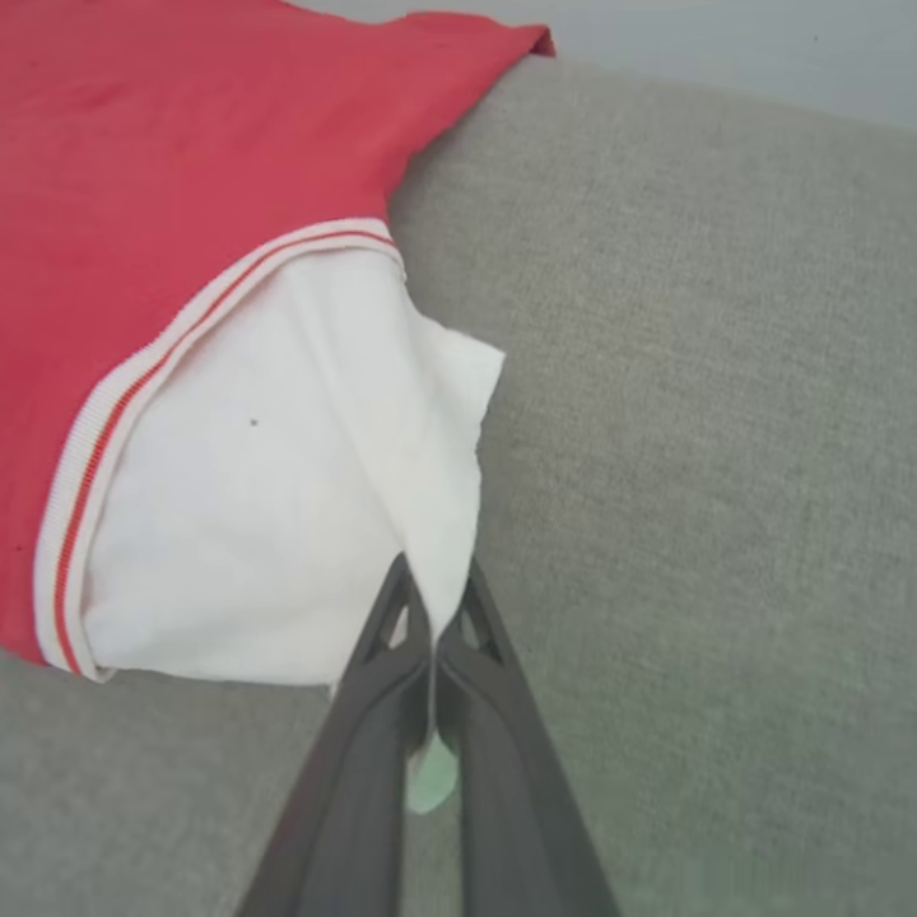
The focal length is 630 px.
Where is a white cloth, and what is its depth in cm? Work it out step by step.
Position in the image: (321, 403)
Edges: (260, 681), (327, 252)
Apparent size = √((327 − 260)² + (681 − 252)²) = 434 px
Physical size ≈ 10.3 cm
Distance from the camera = focal length × physical size ÷ apparent size = 630 × 10.3 ÷ 434 = 15.0 cm
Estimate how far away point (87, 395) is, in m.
0.156
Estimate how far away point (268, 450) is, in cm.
13.5
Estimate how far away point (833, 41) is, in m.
0.365
